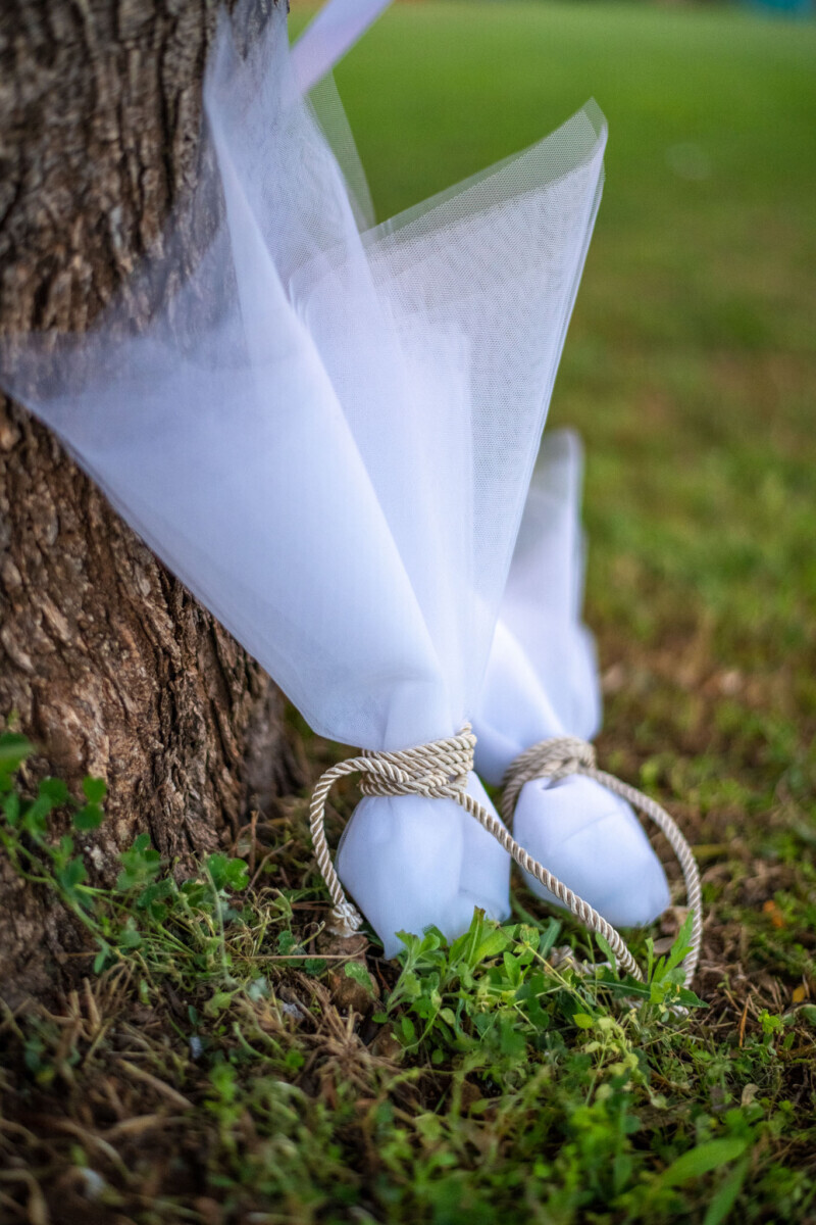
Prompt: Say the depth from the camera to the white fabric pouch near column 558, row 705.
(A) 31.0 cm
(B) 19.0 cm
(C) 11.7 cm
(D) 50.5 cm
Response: (D) 50.5 cm

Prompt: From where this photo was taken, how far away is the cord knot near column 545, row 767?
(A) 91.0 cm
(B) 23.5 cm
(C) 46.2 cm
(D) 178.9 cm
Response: (C) 46.2 cm

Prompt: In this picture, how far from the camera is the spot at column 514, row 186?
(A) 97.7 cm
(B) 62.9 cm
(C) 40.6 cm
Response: (C) 40.6 cm

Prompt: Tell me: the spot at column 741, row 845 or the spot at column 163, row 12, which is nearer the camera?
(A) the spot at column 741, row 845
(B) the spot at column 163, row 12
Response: (B) the spot at column 163, row 12

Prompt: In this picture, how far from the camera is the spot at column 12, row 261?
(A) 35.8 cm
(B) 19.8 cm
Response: (A) 35.8 cm

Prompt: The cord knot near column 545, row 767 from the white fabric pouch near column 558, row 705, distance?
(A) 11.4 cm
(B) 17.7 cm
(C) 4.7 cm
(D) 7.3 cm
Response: (C) 4.7 cm

